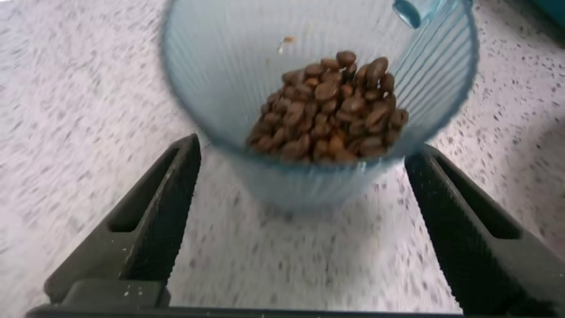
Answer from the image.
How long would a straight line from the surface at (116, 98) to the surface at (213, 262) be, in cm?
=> 13.0 cm
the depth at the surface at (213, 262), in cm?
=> Approximately 15.5 cm.
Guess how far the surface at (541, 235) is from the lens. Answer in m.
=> It's about 0.155 m away.
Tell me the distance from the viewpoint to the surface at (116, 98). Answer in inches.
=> Roughly 7.7 in from the viewpoint.
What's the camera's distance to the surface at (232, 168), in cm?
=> The depth is 16.7 cm.
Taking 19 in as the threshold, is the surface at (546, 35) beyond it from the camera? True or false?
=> false
